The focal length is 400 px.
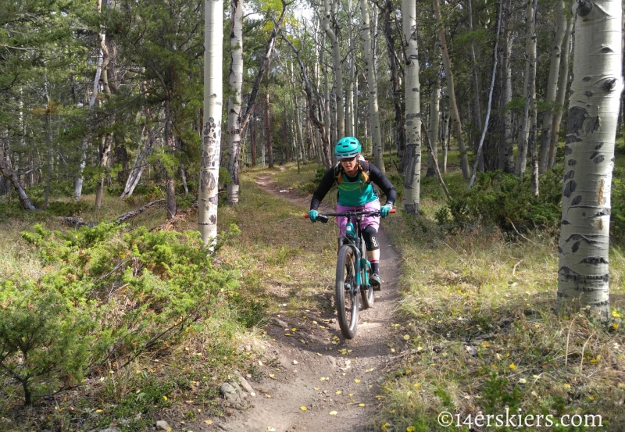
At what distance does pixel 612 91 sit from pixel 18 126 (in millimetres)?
16811

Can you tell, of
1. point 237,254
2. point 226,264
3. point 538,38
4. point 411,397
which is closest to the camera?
point 411,397

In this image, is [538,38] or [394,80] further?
[538,38]

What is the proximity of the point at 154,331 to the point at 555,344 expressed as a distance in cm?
367

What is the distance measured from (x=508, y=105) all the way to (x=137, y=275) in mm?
11486

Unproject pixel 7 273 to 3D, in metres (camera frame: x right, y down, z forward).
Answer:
(-4.03, 0.75, 5.25)

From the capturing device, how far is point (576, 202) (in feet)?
11.9

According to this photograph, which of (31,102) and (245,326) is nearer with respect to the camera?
(245,326)

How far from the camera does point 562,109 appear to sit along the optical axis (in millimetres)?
13359

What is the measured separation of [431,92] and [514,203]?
11.2m

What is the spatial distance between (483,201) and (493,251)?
1759mm

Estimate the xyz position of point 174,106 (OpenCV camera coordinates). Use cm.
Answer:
(-304, -241, 877)

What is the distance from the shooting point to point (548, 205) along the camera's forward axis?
23.8ft

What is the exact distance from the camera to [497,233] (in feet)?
23.8

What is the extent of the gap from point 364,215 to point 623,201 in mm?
4848

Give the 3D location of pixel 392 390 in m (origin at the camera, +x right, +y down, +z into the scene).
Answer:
(0.69, 1.50, 3.41)

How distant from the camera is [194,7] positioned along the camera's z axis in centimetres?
922

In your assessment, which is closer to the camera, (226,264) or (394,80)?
(226,264)

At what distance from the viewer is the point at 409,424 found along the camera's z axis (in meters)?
2.96

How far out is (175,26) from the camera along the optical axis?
877cm

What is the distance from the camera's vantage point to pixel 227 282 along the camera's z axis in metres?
4.44

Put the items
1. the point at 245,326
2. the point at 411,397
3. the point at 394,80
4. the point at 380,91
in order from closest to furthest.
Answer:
the point at 411,397 < the point at 245,326 < the point at 394,80 < the point at 380,91

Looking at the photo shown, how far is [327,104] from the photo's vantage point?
22734 mm
